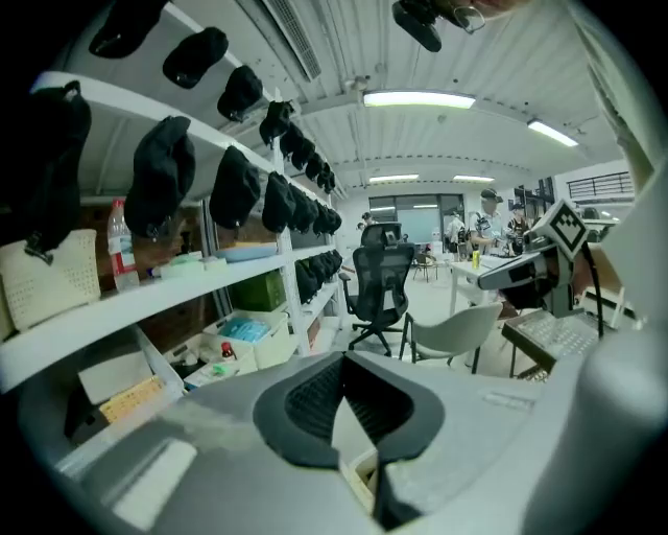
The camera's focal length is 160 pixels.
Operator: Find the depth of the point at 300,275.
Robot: From the lens, the point at 300,275 is about 0.820 m away.
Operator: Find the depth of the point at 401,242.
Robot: From the lens, the point at 401,242 is about 1.119 m away.
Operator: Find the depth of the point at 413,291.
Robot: From the lens, the point at 413,291 is about 2.706 m away.
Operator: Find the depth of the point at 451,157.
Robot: From the lens, the point at 451,157 is about 2.468 m away.
